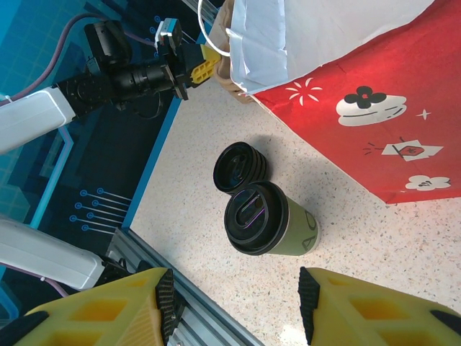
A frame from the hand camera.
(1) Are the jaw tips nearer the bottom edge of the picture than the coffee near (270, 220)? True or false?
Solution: true
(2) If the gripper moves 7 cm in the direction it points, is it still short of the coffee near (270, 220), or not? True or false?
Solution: true
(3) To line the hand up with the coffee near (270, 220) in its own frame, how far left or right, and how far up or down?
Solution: right: 3.9 cm, down: 10.3 cm
